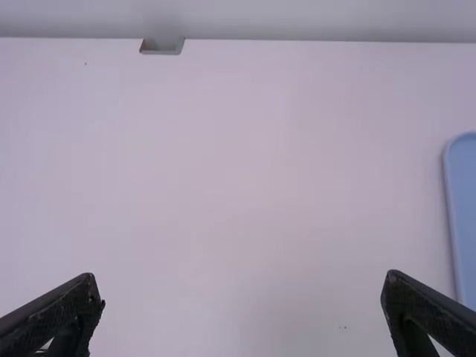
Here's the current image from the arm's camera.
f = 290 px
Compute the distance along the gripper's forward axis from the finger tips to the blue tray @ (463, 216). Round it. Close to 7 inches.
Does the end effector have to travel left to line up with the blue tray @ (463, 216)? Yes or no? No.
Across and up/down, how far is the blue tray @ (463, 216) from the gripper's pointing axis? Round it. The gripper should go 8 inches right and 3 inches down.
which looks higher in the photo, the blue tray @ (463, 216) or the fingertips The blue tray @ (463, 216) is higher in the photo.
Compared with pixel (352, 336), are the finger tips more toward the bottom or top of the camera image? The finger tips are closer to the top edge than pixel (352, 336).
